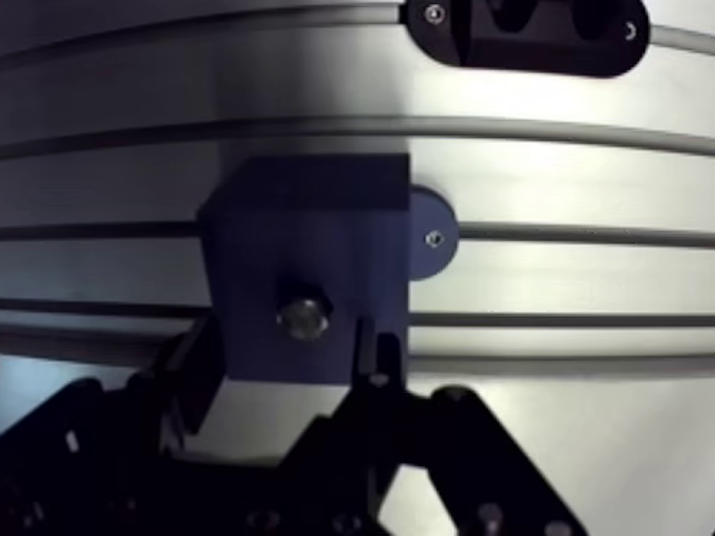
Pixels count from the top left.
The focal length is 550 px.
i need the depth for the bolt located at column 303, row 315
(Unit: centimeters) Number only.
18.8
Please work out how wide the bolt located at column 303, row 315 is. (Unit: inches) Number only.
0.6
